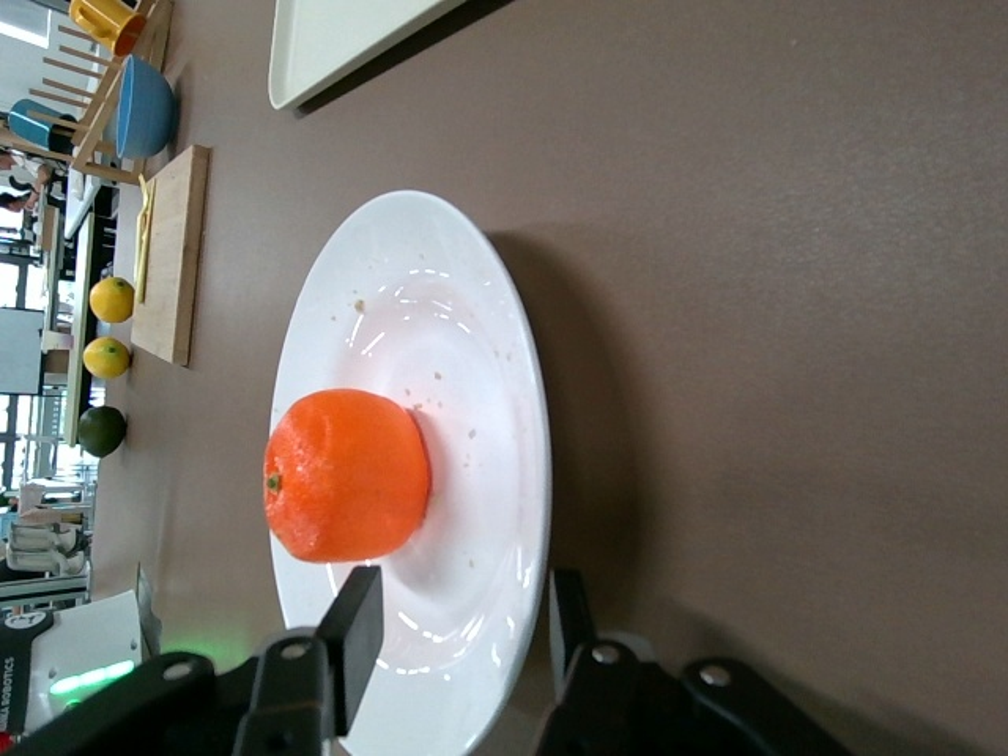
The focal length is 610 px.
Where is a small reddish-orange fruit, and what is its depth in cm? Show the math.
Position in the image: (348, 476)
Endpoints: (348, 389), (348, 563)
Span in pixels = 563 − 389 = 174 px
Actual span ≈ 6.9 cm
Depth = focal length × actual span ÷ span in pixels = 610 × 6.9 ÷ 174 = 24.2 cm
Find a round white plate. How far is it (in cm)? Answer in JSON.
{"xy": [474, 394], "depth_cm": 23.8}
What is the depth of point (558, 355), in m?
0.214
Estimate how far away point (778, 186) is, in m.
0.155
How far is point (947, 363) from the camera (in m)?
0.124
